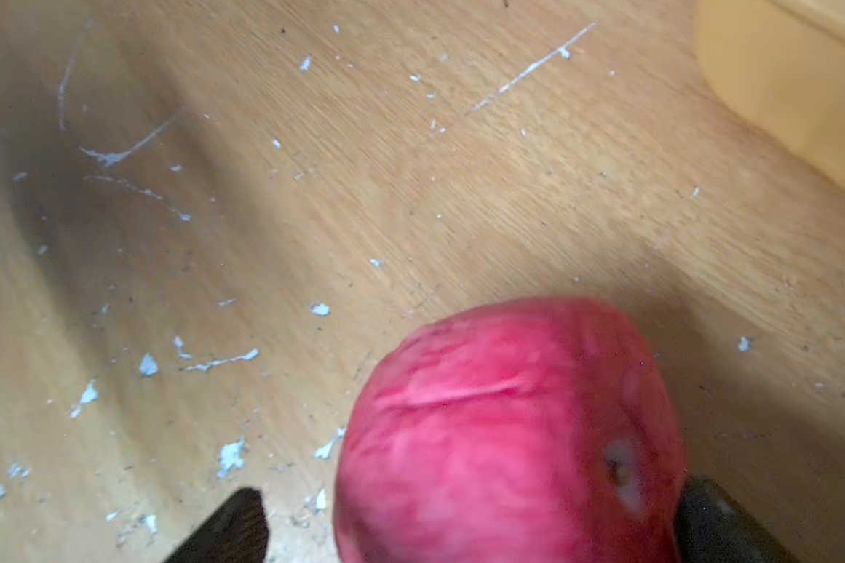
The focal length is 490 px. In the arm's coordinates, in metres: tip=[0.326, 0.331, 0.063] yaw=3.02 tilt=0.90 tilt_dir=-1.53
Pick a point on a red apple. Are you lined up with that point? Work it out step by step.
Red apple: at (511, 480)
Spot straight below the gripper: (466, 509)
Offset right in the picture ≈ 0.010 m
Offset up in the picture ≈ 0.005 m
Picture right, in the arm's axes = (cos(yaw), sin(yaw)) = (cos(3.02), sin(3.02)) = (-0.993, 0.121)
Picture up, in the arm's axes = (-sin(yaw), cos(yaw)) = (-0.121, -0.993)
Move = offset right × picture right + offset up × picture up = 0.010 × (-0.993, 0.121) + 0.005 × (-0.121, -0.993) = (-0.011, -0.004) m
New position = tip + move = (0.326, 0.331) + (-0.011, -0.004) = (0.315, 0.327) m
Length of the move = √((-0.011)² + (-0.004)²) = 0.012 m
Lined up (within 0.02 m)? 0.012 < 0.02, so yes
